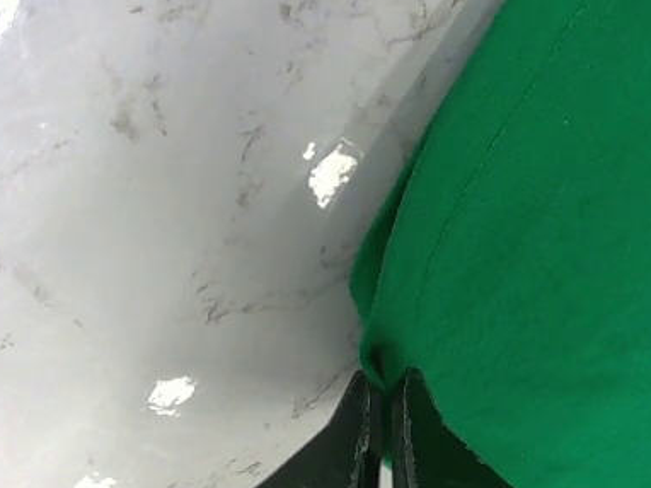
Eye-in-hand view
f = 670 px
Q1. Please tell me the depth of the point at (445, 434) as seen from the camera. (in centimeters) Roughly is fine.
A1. 10 cm

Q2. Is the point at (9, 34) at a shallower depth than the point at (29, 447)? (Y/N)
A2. Y

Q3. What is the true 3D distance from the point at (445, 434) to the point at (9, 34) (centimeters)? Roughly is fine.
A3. 9 cm

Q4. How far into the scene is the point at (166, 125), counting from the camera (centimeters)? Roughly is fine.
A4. 12 cm

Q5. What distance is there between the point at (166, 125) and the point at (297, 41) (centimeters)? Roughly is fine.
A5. 3 cm

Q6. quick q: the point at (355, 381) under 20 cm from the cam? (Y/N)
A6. Y

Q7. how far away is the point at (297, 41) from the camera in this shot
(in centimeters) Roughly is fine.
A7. 12 cm

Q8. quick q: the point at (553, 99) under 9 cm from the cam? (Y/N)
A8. N

